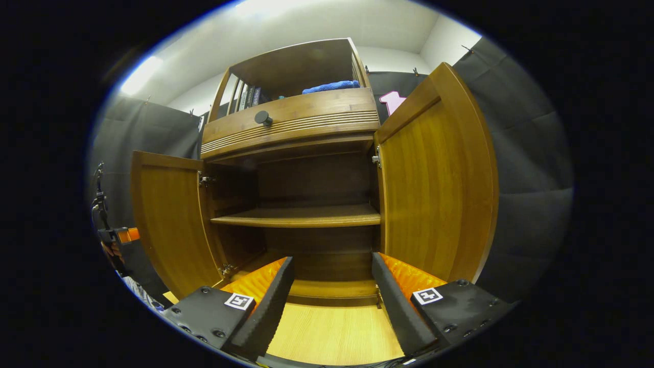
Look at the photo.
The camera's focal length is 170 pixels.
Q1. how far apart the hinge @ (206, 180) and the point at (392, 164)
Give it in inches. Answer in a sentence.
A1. From the hinge @ (206, 180) to the point at (392, 164) it is 21.8 inches.

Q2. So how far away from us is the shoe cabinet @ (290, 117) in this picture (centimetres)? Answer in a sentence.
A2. The shoe cabinet @ (290, 117) sits 39.5 centimetres from the camera.

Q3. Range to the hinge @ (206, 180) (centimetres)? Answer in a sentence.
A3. In this image, the depth of the hinge @ (206, 180) is roughly 43.8 centimetres.

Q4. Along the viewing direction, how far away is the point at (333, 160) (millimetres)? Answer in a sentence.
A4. The camera is separated from the point at (333, 160) by 769 millimetres.

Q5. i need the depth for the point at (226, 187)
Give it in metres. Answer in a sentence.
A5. Looking through the camera, the point at (226, 187) is about 0.557 metres away.

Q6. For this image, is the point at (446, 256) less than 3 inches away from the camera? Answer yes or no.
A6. no

